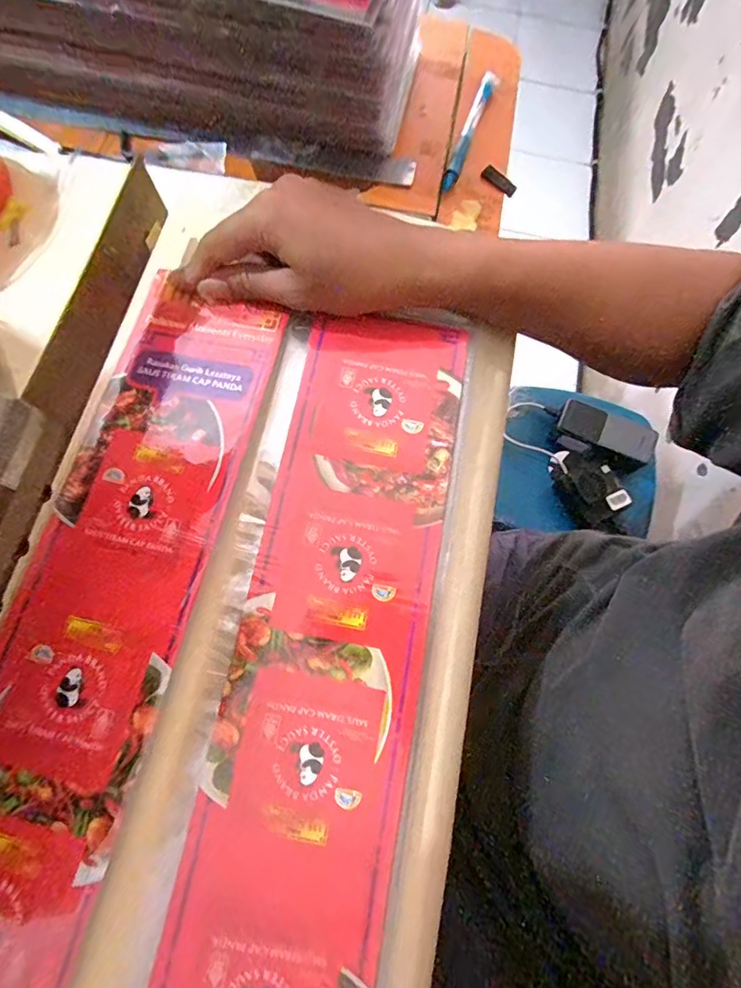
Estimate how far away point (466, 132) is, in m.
0.391
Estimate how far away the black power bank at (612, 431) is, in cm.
67.3
